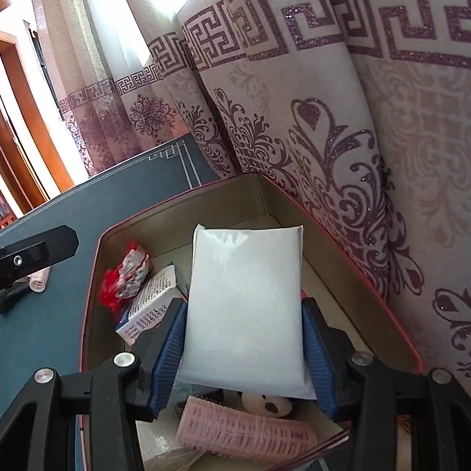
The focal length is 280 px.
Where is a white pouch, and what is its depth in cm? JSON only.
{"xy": [243, 341], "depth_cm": 10.3}
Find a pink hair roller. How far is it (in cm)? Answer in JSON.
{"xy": [210, 428], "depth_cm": 11.0}
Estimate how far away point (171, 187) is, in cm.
43.9
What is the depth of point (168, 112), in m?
0.684
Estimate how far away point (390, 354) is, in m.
0.131
